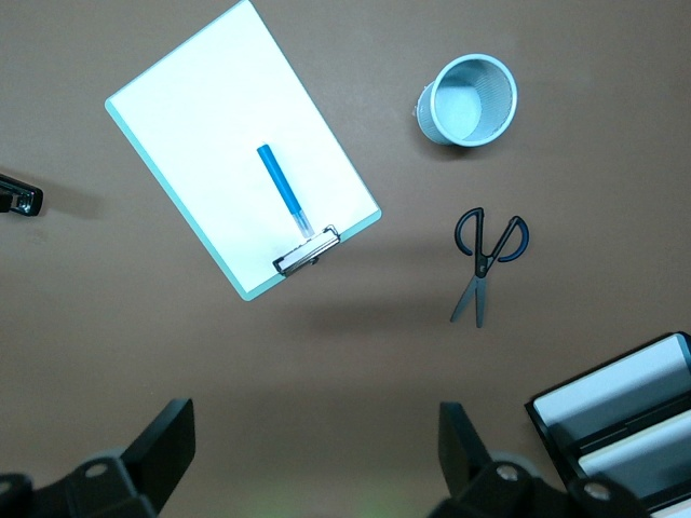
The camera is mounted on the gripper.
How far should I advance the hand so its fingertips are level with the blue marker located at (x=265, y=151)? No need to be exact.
Something like 15 in.
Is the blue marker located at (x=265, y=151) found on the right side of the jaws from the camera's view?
nope
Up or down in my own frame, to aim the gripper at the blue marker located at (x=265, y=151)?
Go up.
